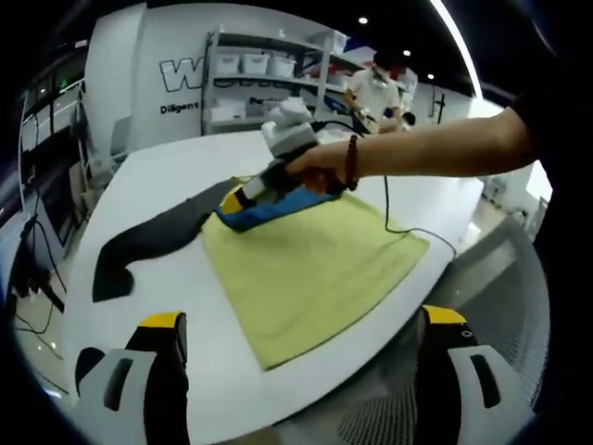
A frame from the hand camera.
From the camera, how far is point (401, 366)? 0.157 m
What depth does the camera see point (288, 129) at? 0.238 m
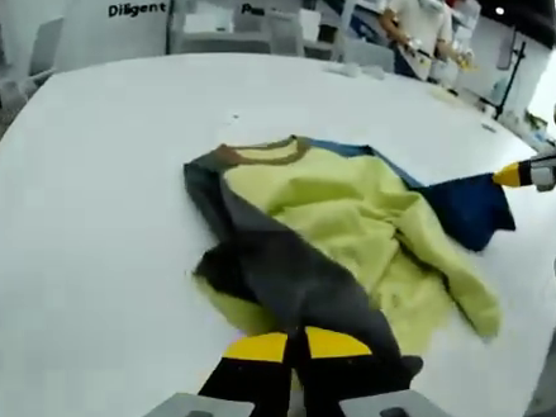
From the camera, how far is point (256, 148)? 0.368 m
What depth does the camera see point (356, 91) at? 0.753 m
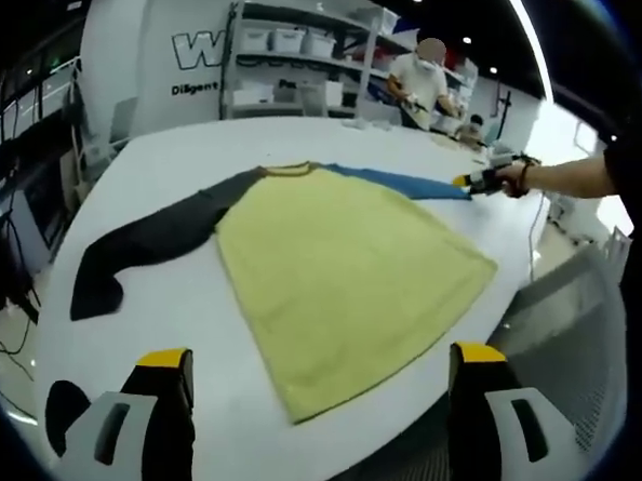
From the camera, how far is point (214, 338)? 0.175 m
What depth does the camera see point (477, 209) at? 0.494 m
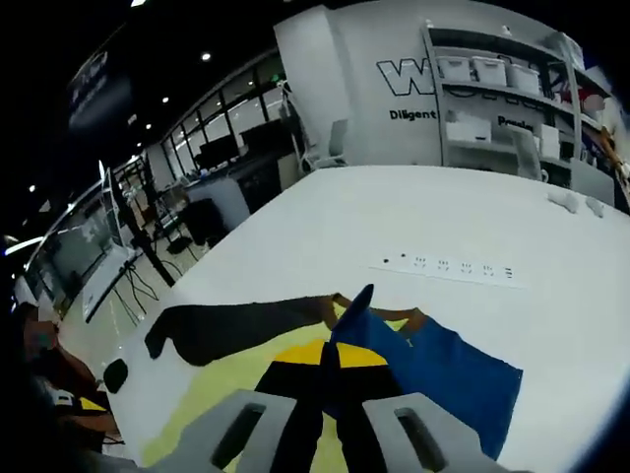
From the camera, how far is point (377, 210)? 0.508 m
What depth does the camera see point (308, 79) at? 1.739 m
